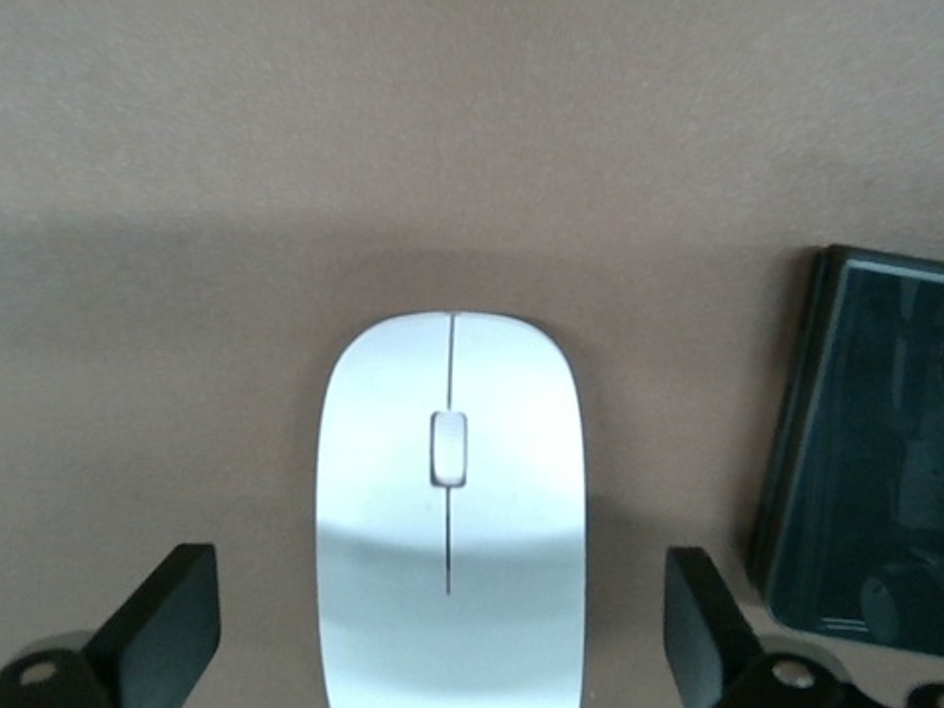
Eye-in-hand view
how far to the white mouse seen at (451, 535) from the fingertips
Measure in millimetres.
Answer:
16 mm
